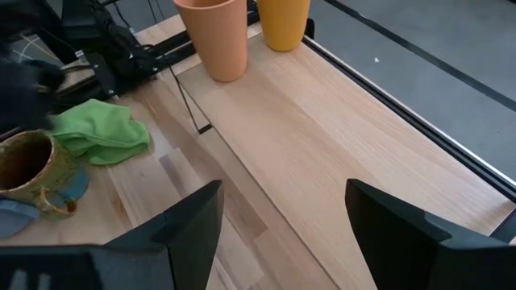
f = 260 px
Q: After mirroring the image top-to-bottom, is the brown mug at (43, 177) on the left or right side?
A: Left
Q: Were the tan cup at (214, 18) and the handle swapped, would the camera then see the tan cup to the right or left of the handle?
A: Left
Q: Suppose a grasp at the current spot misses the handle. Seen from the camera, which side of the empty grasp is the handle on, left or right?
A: Left
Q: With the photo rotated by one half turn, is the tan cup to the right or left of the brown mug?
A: Left
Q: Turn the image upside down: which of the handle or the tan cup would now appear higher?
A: The handle
